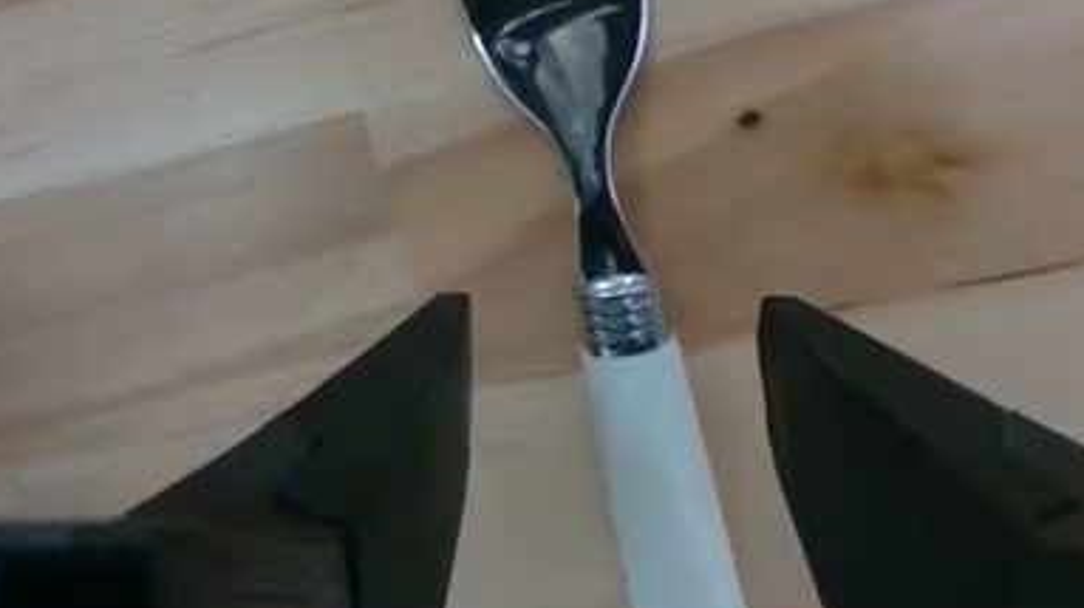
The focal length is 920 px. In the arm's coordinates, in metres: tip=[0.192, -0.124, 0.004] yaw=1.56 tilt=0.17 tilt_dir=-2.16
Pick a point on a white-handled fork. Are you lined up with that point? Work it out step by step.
White-handled fork: at (587, 165)
Spot straight below the gripper: (625, 290)
Offset right in the picture ~ -0.005 m
Offset up in the picture ~ 0.017 m
Picture right, in the arm's axes = (cos(yaw), sin(yaw)) = (cos(1.56), sin(1.56)) = (0.011, 1.000)
Picture up, in the arm's axes = (-sin(yaw), cos(yaw)) = (-1.000, 0.011)
Move = offset right * picture right + offset up * picture up = -0.005 * (0.011, 1.000) + 0.017 * (-1.000, 0.011) = (-0.017, -0.005) m
Goal = tip + move = (0.192, -0.124) + (-0.017, -0.005) = (0.175, -0.129) m
Distance to move = sqrt((-0.017)**2 + (-0.005)**2) = 0.018 m
Lined up (within 0.02 m)? 0.018 < 0.02, so yes
